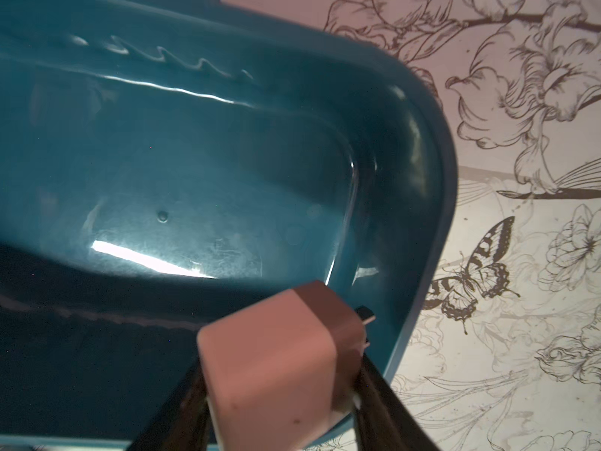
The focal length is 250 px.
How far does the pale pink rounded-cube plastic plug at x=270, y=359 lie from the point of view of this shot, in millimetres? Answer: Relative to the camera, the pale pink rounded-cube plastic plug at x=270, y=359 sits at a depth of 67 millimetres.
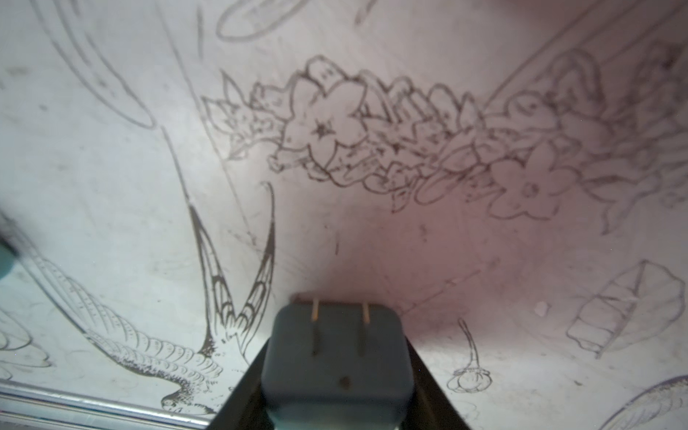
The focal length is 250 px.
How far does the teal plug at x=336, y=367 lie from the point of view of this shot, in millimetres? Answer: Relative to the camera, the teal plug at x=336, y=367 sits at a depth of 72 millimetres.
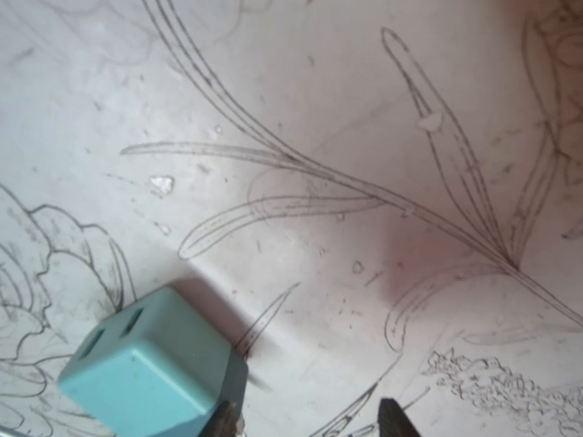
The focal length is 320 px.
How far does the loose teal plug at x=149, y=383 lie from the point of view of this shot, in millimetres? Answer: Relative to the camera, the loose teal plug at x=149, y=383 sits at a depth of 93 millimetres.
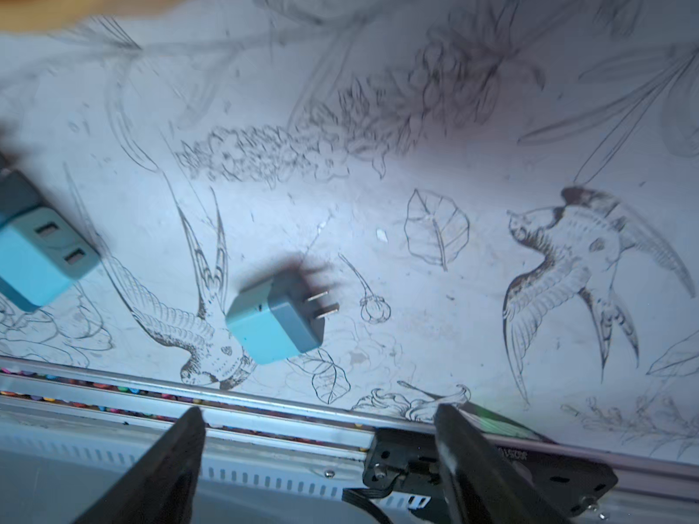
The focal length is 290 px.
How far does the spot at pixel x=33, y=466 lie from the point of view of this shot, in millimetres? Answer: Relative to the camera, the spot at pixel x=33, y=466 sits at a depth of 273 millimetres.
